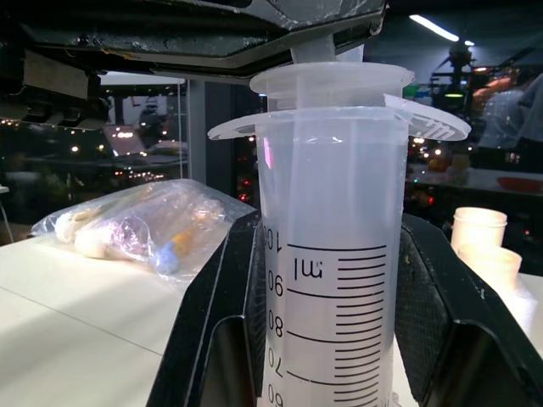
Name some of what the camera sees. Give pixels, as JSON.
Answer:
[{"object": "clear syringe", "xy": [331, 255]}]

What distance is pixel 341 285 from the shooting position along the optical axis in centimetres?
7.1

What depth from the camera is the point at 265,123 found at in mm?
73

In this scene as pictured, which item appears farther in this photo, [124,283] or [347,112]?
[124,283]

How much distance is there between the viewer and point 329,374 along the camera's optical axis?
0.245ft

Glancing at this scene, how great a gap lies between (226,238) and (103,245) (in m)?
0.470

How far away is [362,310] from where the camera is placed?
0.236 feet

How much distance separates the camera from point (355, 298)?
0.071 meters

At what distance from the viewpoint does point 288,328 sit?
76mm

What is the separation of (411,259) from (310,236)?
23 millimetres

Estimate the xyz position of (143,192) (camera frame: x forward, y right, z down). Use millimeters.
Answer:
(514, -188, -18)

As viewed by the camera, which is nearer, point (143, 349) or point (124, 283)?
point (143, 349)

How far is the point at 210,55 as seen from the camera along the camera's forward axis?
0.231 ft

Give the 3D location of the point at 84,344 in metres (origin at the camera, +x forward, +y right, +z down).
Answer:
(0.330, -0.181, 0.141)

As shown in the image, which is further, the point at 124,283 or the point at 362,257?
the point at 124,283

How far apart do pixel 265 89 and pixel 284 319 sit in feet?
0.170

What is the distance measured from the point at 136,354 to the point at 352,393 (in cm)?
29.9

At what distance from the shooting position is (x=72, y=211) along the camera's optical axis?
548 mm
